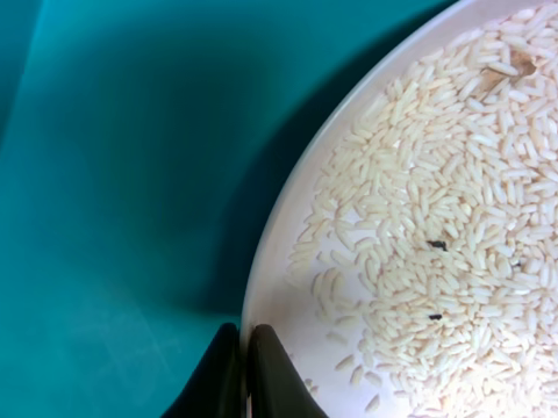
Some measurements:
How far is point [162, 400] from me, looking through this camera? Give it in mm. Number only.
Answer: 108
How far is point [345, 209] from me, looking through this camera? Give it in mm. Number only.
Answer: 97
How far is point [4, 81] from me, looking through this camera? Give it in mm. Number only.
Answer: 83
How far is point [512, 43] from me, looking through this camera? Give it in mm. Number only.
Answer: 93
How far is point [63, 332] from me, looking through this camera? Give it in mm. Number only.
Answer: 100
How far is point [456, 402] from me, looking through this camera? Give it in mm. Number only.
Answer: 110
